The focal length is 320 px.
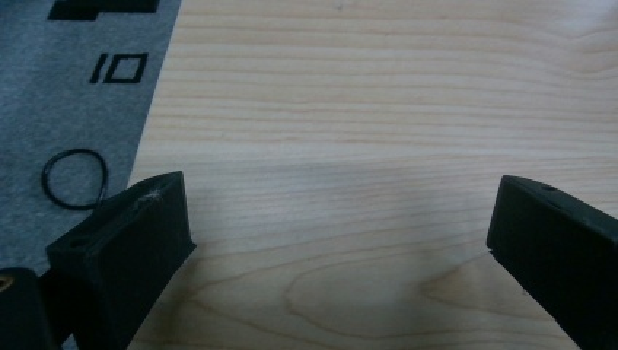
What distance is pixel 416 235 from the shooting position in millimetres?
110

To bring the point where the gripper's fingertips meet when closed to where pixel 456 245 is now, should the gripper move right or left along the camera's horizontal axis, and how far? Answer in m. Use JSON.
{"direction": "right", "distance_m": 0.042}

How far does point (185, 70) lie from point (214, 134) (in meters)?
0.040

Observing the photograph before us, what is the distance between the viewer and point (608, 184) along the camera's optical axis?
12.2cm

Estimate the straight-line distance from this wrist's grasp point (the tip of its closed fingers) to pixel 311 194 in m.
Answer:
0.009

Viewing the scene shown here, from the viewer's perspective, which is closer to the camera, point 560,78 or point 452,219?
point 452,219

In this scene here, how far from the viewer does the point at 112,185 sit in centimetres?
75.1

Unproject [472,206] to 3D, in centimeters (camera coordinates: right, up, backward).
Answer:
(6.0, -1.1, -11.6)

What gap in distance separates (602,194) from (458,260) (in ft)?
0.218

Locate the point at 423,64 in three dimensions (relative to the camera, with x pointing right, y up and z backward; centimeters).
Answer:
(5.4, 5.3, -15.0)

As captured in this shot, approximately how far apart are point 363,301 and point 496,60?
132 mm

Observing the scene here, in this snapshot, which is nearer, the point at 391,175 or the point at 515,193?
the point at 515,193

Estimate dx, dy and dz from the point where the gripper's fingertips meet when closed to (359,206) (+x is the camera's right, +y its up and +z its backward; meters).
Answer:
(0.009, -0.004, -0.001)

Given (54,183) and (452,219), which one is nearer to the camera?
(452,219)

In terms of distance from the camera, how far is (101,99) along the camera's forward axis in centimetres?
86.4

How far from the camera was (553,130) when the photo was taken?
0.134 m

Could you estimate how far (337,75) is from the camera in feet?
0.478

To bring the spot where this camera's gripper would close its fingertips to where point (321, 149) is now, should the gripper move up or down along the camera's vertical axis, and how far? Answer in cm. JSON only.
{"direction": "up", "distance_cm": 1.8}

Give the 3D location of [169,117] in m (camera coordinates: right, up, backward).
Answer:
(-0.058, 0.024, -0.132)

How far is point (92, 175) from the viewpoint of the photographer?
0.766m

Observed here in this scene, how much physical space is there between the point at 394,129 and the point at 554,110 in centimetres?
7.4

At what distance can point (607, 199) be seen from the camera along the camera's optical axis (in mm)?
119

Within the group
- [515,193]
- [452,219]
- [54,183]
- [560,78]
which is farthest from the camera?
[54,183]

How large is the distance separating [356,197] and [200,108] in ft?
0.248

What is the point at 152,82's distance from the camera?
35.54 inches

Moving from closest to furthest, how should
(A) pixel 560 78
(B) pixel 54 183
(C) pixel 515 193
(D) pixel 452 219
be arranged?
(C) pixel 515 193
(D) pixel 452 219
(A) pixel 560 78
(B) pixel 54 183

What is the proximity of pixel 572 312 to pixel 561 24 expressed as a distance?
0.168m
